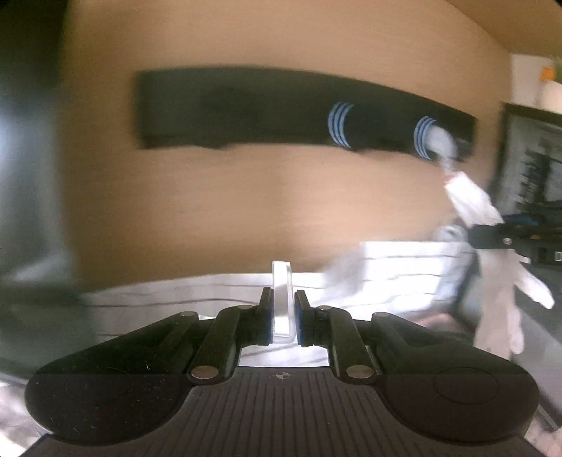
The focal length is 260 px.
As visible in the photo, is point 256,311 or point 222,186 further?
point 222,186

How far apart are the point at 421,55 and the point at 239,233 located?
376mm

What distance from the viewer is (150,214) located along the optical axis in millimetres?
279

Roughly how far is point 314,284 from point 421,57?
0.37 m

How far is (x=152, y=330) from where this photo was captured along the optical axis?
7.6 cm

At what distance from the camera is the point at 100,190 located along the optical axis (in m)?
0.25

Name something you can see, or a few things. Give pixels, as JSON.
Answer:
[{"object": "white towel", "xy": [499, 302]}]

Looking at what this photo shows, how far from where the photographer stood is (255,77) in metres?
0.25

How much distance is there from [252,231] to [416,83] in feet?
1.04

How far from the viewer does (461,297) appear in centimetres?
40.3

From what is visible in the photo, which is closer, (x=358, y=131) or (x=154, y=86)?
(x=154, y=86)

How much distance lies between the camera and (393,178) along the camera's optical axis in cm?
35.9

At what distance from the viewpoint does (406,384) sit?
0.172 ft

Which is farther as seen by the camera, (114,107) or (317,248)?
(317,248)

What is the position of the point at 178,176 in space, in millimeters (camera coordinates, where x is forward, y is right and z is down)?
(276, -115, -64)

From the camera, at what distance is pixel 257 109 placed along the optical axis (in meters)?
0.26

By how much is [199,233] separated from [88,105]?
8.29 inches

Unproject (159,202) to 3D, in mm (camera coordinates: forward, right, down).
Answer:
(278, -139, -36)
